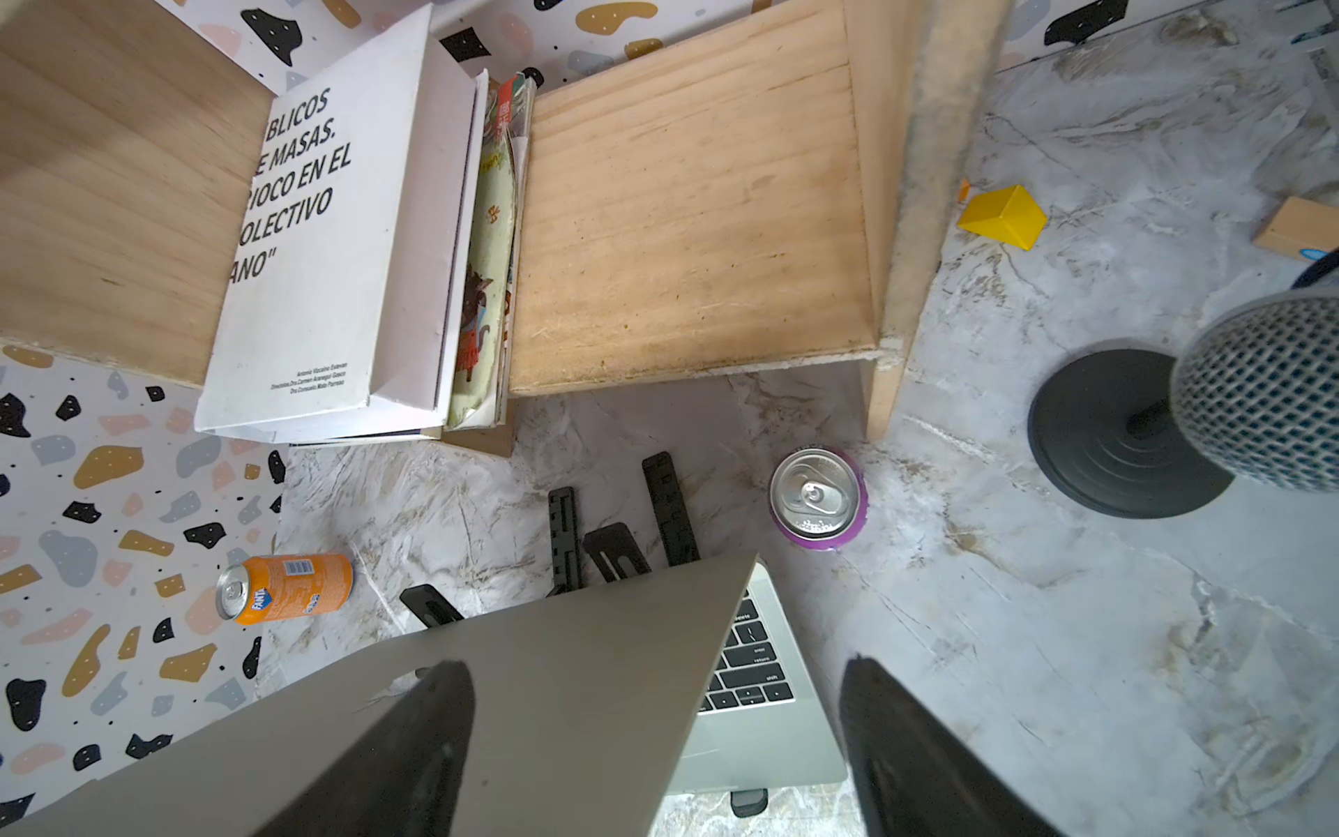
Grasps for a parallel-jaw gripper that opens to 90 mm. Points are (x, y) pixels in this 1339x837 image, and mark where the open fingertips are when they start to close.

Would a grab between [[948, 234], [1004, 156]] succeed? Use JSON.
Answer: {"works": false, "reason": "slips"}

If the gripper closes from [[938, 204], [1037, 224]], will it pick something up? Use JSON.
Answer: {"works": false, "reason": "slips"}

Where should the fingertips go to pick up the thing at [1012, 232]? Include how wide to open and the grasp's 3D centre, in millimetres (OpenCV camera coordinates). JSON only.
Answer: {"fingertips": [[971, 258], [1033, 179]], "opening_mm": 77, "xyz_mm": [285, -153, 391]}

